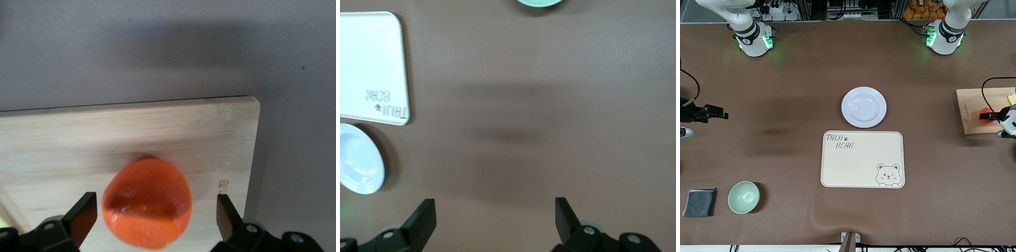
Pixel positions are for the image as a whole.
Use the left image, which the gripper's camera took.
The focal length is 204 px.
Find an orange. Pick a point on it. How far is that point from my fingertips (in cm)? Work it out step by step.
Where the fingertips would meet: pixel (156, 205), depth ≈ 16.4 cm
Orange: pixel (148, 203), depth ≈ 14.7 cm
Ahead = object depth - fingertip depth = 14.7 - 16.4 = -1.7 cm
Right of the fingertips ≈ -0.5 cm
Down from the fingertips ≈ -0.8 cm
Straight-line distance = sqrt(ahead^2 + right^2 + down^2) = sqrt((-1.7)^2 + (-0.5)^2 + (-0.8)^2) = 1.9 cm
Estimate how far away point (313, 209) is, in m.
0.256
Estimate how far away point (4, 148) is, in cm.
18.3
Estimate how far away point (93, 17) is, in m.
0.152
